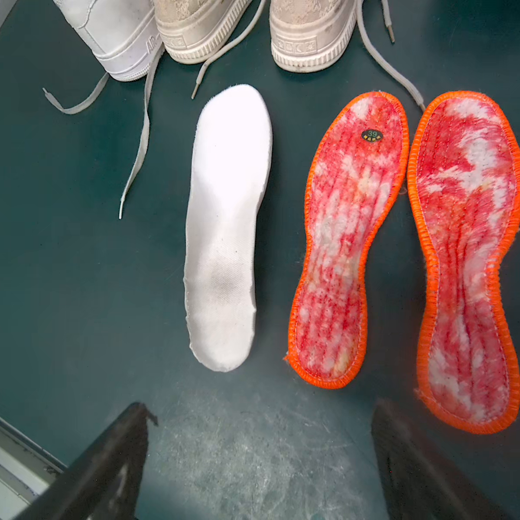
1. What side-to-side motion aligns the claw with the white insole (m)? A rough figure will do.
left by 0.03 m
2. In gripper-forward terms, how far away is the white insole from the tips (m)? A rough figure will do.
roughly 0.18 m
